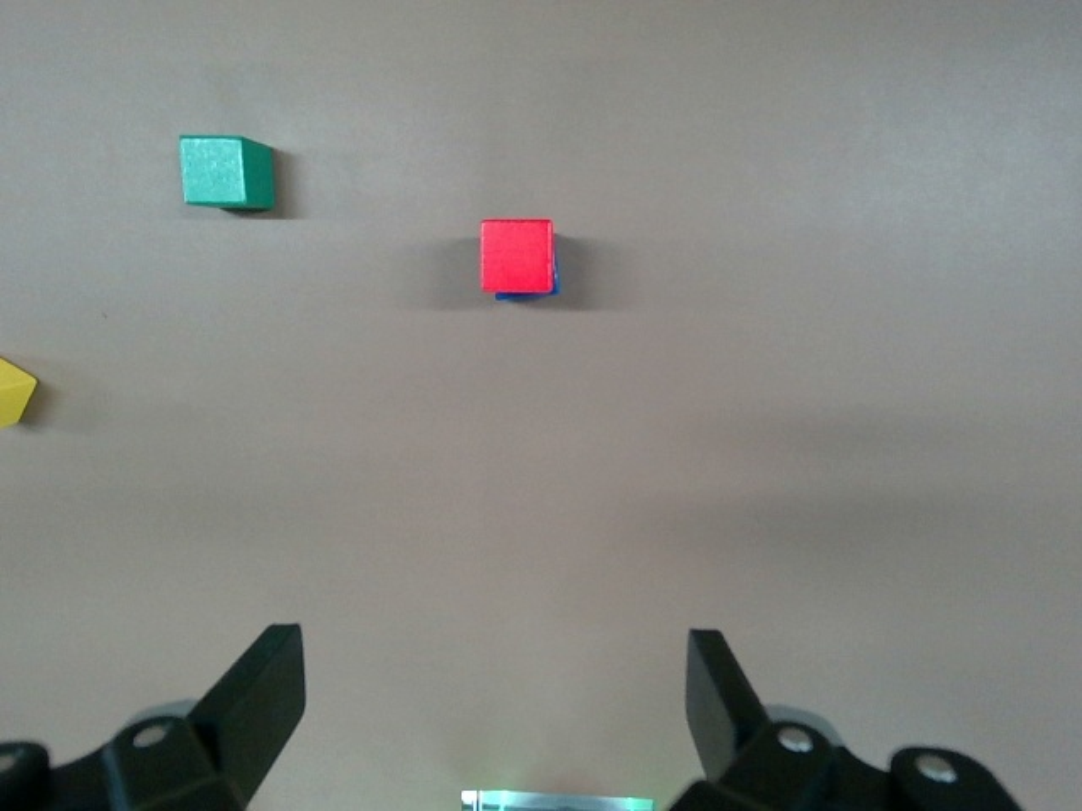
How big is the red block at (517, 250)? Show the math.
Actual size ≈ 5.0 cm
Endpoints: (517, 220), (517, 293)
Apparent size = 293 - 220 = 73 px
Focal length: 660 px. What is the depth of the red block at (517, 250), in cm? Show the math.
Distance = focal length × actual size / apparent size = 660 × 5.0 / 73 = 45.2 cm
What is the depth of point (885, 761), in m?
0.635
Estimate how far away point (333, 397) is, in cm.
57.5
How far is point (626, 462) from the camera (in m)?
0.580
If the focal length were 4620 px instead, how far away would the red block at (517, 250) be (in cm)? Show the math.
Distance = focal length × actual size / apparent size = 4620 × 5.0 / 73 = 316.4 cm
